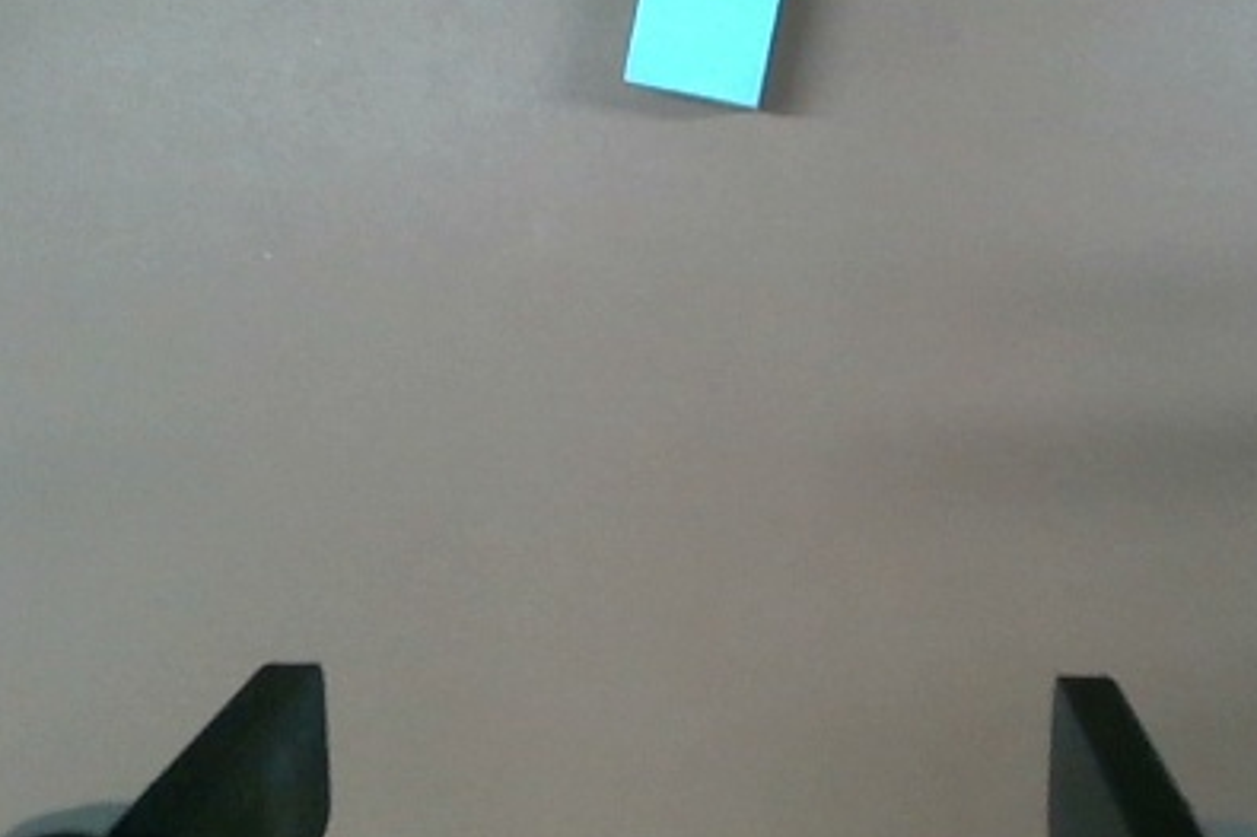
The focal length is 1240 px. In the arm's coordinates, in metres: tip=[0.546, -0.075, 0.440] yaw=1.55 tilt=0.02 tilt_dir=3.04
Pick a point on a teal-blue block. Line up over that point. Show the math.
Teal-blue block: pixel (704, 30)
Where the gripper would land: (746, 335)
Error right in the image ~ -0.015 m
Error up in the image ~ 0.141 m
Image right, in the arm's axes = (cos(yaw), sin(yaw)) = (cos(1.55), sin(1.55)) = (0.021, 1.000)
Image up, in the arm's axes = (-sin(yaw), cos(yaw)) = (-1.000, 0.021)
Move = error right * image right + error up * image up = -0.015 * (0.021, 1.000) + 0.141 * (-1.000, 0.021) = (-0.141, -0.012) m
Target = tip + move = (0.546, -0.075) + (-0.141, -0.012) = (0.405, -0.087) m
Distance to move = sqrt((-0.141)**2 + (-0.012)**2) = 0.142 m
Lined up already (within 0.02 m)? 0.142 >= 0.02, so no
